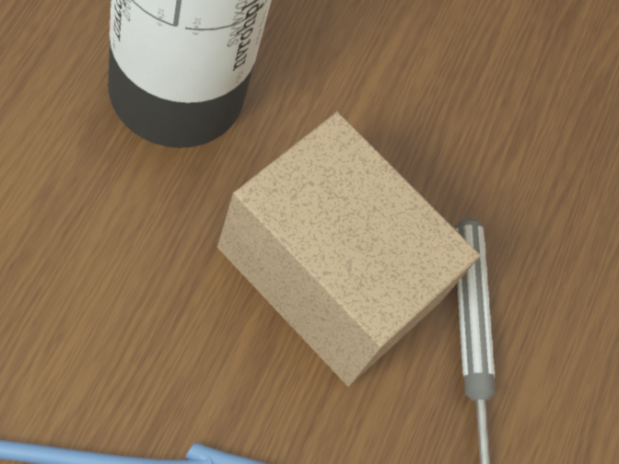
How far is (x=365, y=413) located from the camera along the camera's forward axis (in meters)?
0.45

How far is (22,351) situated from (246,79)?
0.460ft

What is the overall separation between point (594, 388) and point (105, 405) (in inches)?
7.95

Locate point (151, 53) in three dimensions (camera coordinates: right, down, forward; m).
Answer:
(-0.059, -0.066, 0.418)

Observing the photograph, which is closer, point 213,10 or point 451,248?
point 213,10

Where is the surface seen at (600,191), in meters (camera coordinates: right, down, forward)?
(0.131, -0.019, 0.512)

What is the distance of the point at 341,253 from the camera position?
41.5 cm

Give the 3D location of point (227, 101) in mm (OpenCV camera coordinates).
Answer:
(-33, -53, 460)

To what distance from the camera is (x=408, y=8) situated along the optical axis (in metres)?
0.53

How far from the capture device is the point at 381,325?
40.7 centimetres

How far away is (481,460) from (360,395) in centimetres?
5.4

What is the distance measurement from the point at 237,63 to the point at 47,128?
95mm

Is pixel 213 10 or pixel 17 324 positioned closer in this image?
pixel 213 10

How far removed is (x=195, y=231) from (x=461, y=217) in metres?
0.12

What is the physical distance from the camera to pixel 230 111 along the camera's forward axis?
472mm

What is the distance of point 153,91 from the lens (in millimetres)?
442

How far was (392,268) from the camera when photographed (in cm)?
41.7

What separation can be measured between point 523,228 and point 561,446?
3.80 inches

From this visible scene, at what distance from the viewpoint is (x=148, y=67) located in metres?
0.43

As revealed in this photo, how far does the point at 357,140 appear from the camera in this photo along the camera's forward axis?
0.43 meters
